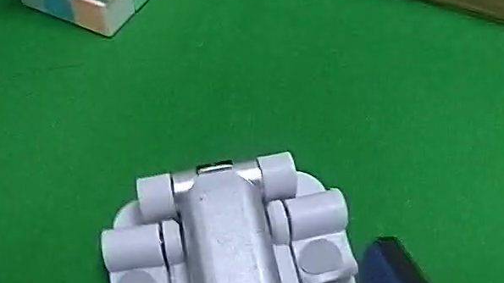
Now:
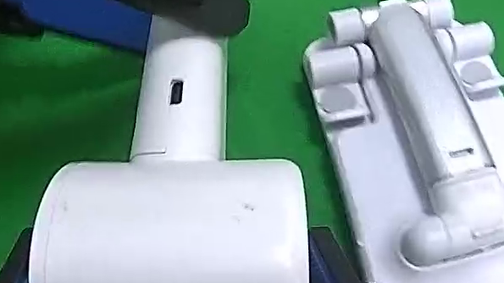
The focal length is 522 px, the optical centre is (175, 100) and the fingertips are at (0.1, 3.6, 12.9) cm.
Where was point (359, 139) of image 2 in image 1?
out of view
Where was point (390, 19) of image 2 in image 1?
[203, 198]
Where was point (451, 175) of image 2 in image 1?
out of view
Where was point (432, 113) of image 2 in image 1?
out of view
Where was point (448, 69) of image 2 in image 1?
[274, 260]
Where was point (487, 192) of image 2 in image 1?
out of view
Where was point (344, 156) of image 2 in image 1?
out of view
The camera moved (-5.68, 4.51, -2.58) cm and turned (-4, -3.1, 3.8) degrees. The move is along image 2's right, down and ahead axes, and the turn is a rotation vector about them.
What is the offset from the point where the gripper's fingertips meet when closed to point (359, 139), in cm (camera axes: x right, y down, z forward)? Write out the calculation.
Match in image 1: out of view, so can't triangulate
Depth ≈ 17.4 cm
Right of the camera ≈ 6.4 cm
Down from the camera ≈ 1.4 cm
From the fingertips = (right, down, depth) - fingertips = (6.4, 1.4, 17.4) - (0.1, 3.6, 12.9) = (6.3, -2.2, 4.5) cm
Would closing now pinch that exact spot? no
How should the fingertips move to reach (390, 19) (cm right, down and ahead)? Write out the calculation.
Match in image 1: (203, 198)
Lens distortion: too large to triangulate
Depth ≈ 17.8 cm
Right of the camera ≈ 7.9 cm
Down from the camera ≈ -2.9 cm
From the fingertips = (right, down, depth) - fingertips = (7.9, -2.9, 17.8) - (0.1, 3.6, 12.9) = (7.8, -6.5, 4.9) cm
Would closing now pinch that exact spot? no
